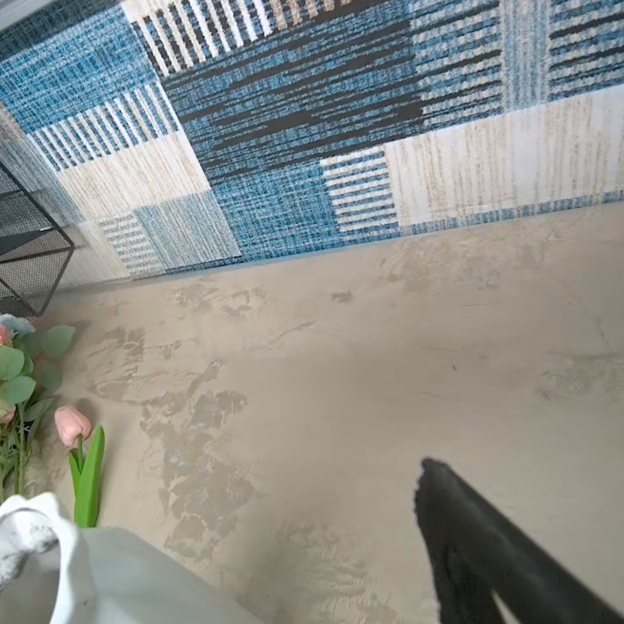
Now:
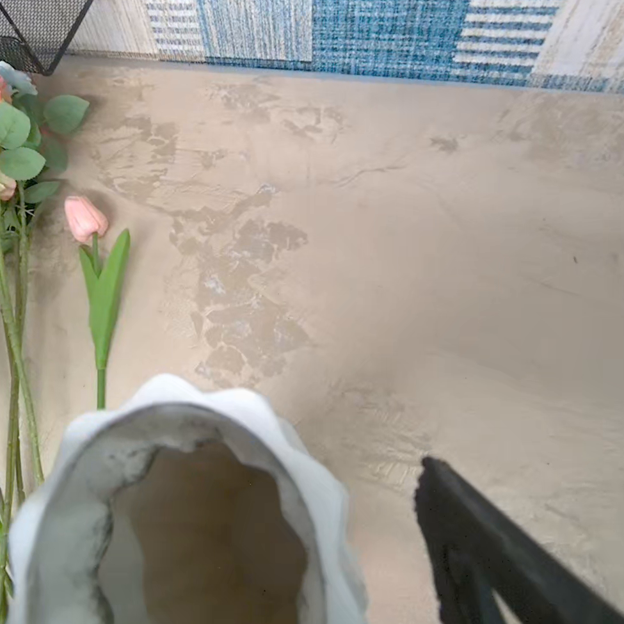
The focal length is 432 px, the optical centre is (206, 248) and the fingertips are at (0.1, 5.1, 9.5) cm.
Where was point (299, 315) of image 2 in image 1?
[246, 471]
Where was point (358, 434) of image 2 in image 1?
[304, 576]
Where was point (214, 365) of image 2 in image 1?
[179, 536]
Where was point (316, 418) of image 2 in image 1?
[267, 567]
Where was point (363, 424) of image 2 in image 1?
[307, 563]
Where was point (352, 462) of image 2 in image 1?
[302, 605]
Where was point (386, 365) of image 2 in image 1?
[321, 499]
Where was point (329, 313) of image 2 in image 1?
[270, 462]
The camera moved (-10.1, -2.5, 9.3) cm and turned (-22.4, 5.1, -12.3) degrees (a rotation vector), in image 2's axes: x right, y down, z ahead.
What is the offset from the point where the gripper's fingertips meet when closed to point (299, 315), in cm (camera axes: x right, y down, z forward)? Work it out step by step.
In image 1: (246, 471)
Lens distortion: small
With the camera's turn undone = (246, 471) rotated by (22.4, -5.1, 12.3) degrees = (179, 285)
Shift in x = 179 − 299 = -120 px
Pixels from centre = 179 − 206 = -27 px
Depth = (focal length × move right − pixels from centre × move ahead) ÷ shift = (432 × (-10.1) − (-27) × 9.3) ÷ (-120) = (-4363.2 − (-251.1)) ÷ (-120) = -4112.1 ÷ (-120) = 34.3 cm
Right of the camera ≈ 7.4 cm
Down from the camera ≈ 5.0 cm
From the fingertips = (right, down, depth) − fingertips = (7.4, 5.0, 34.3) − (0.1, 5.1, 9.5) = (7.3, -0.1, 24.8) cm
Between the fingers? no
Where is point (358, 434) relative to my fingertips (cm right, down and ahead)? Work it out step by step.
In image 1: (304, 576)
Lens distortion: small
With the camera's turn undone = (304, 576) rotated by (22.4, -5.1, 12.3) degrees = (208, 368)
Shift in x = 208 − 358 = -150 px
Pixels from centre = 208 − 206 = 2 px
Depth = (focal length × move right − pixels from centre × move ahead) ÷ shift = (432 × (-10.1) − 2 × 9.3) ÷ (-150) = (-4363.2 − 18.6) ÷ (-150) = -4381.8 ÷ (-150) = 29.2 cm
Right of the camera ≈ 10.2 cm
Down from the camera ≈ 11.8 cm
From the fingertips = (right, down, depth) − fingertips = (10.2, 11.8, 29.2) − (0.1, 5.1, 9.5) = (10.1, 6.7, 19.7) cm
Between the fingers? no
